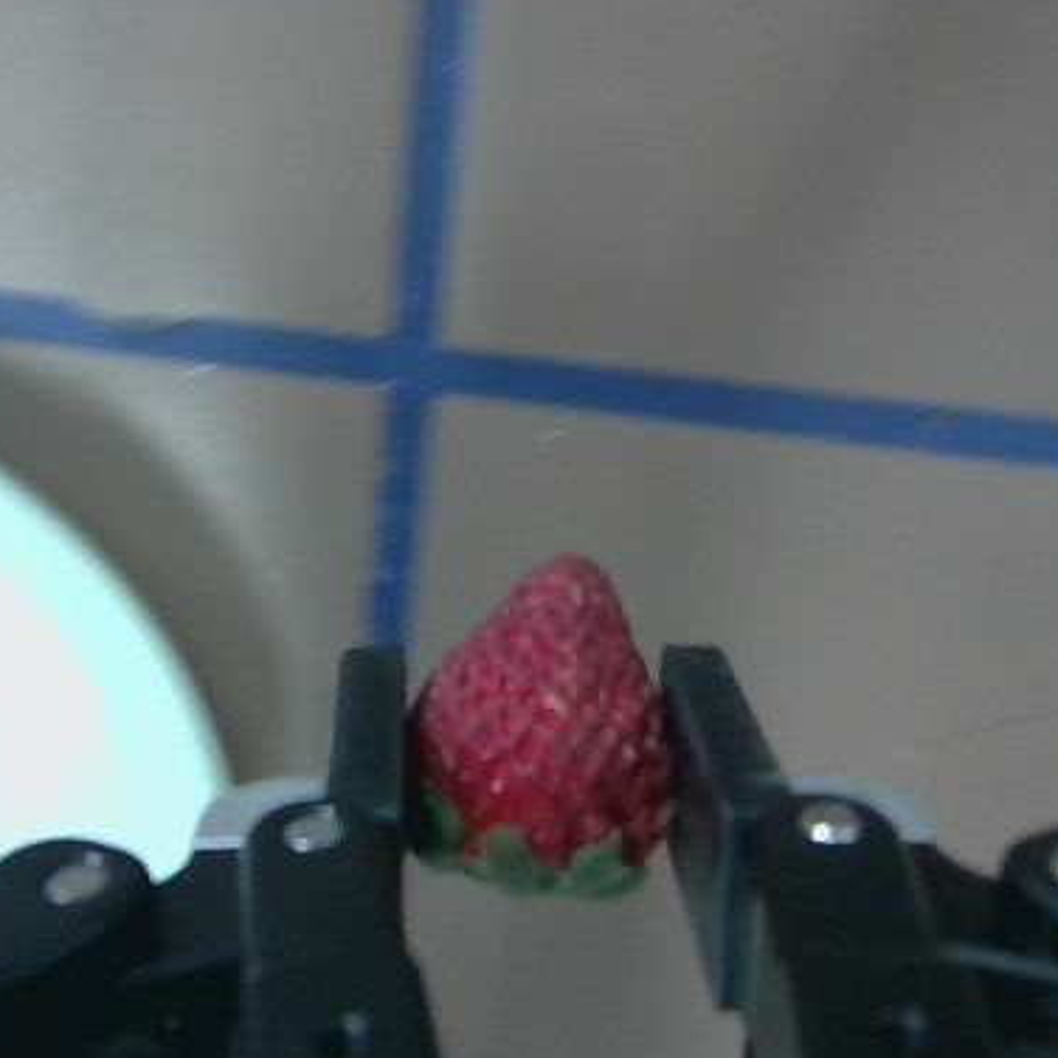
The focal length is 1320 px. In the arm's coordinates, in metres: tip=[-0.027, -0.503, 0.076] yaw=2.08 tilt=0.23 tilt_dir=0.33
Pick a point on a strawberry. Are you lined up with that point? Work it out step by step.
Strawberry: at (536, 727)
Spot straight below the gripper: (536, 731)
Error right in the picture: about -0.001 m
Error up in the picture: about 0.013 m
Picture right, in the arm's axes = (cos(yaw), sin(yaw)) = (cos(2.08), sin(2.08)) = (-0.487, 0.873)
Picture up, in the arm's axes = (-sin(yaw), cos(yaw)) = (-0.873, -0.487)
Move = error right * picture right + error up * picture up = -0.001 * (-0.487, 0.873) + 0.013 * (-0.873, -0.487) = (-0.011, -0.007) m
Target = tip + move = (-0.027, -0.503) + (-0.011, -0.007) = (-0.038, -0.510) m
Distance to move = sqrt((-0.011)^2 + (-0.007)^2) = 0.013 m
Lined up (within 0.02 m)? 0.013 < 0.02, so yes
